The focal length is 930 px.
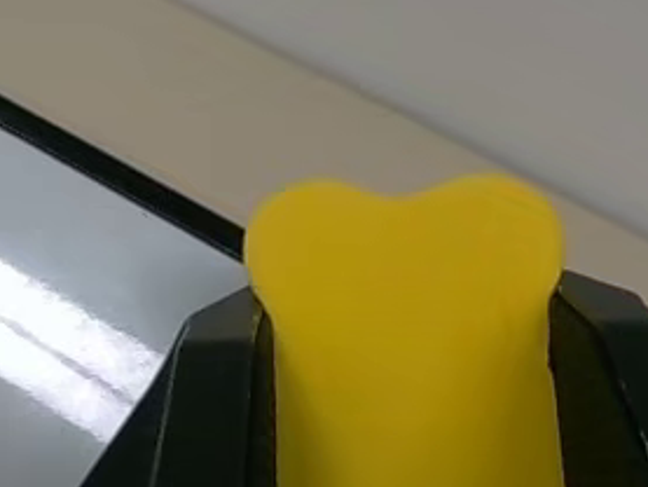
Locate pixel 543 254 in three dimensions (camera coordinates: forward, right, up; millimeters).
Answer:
(96, 23, -1)

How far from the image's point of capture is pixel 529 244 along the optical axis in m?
0.10

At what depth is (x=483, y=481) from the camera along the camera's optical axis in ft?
0.28

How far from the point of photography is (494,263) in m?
0.10

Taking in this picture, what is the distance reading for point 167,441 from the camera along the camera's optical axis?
2.73 inches

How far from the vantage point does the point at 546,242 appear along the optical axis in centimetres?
9.7

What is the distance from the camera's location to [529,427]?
8.9 cm

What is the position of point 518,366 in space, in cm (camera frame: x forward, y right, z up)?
(9.1, 1.9, -1.2)

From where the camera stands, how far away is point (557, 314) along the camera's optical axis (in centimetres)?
9.1

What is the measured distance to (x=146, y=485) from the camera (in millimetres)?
67

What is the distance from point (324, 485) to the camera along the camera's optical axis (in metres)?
0.09
